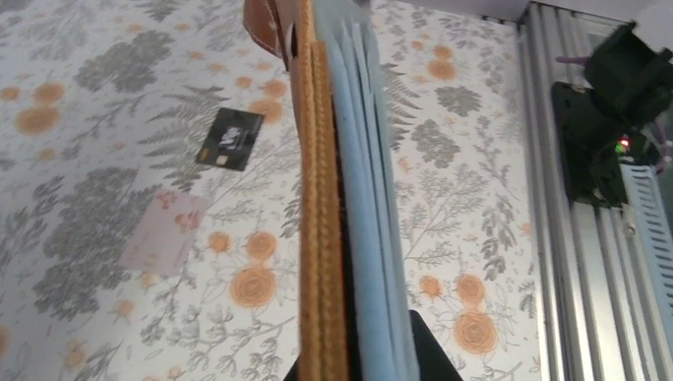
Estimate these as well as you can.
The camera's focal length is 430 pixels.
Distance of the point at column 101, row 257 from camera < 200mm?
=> no
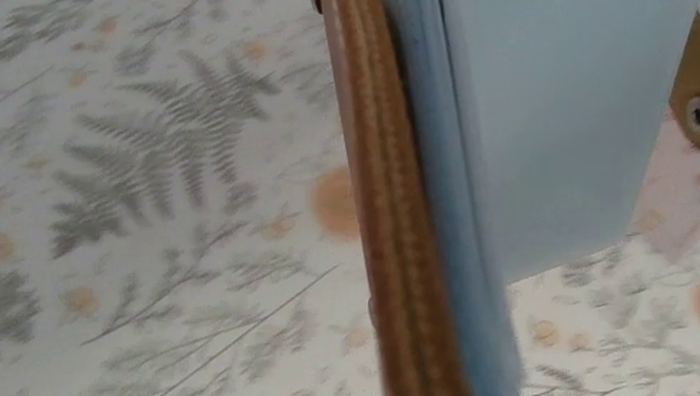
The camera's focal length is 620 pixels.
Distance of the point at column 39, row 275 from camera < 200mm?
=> no
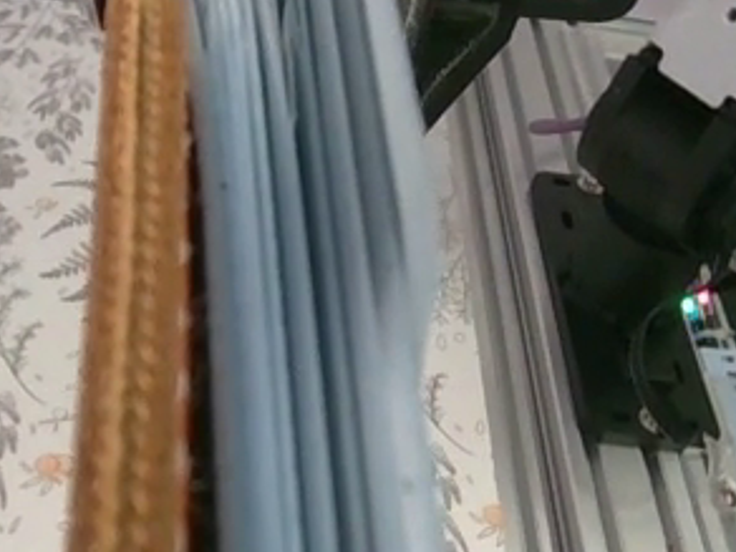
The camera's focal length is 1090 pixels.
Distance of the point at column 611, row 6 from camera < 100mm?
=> no
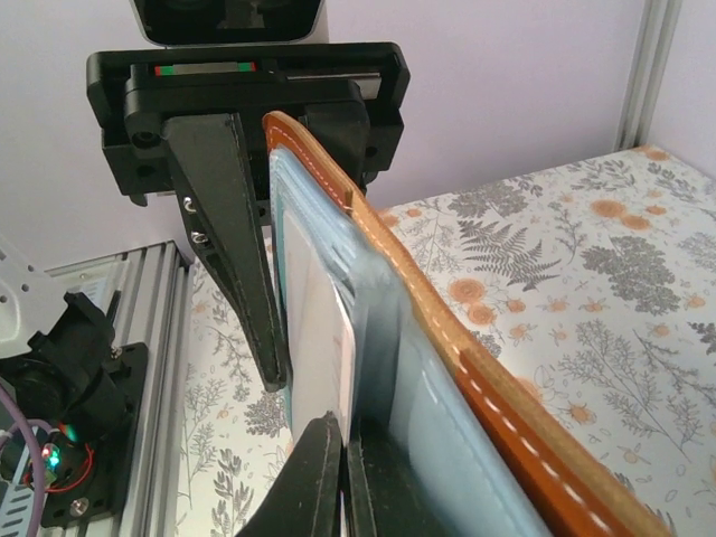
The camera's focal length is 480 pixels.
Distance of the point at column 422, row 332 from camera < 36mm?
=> no
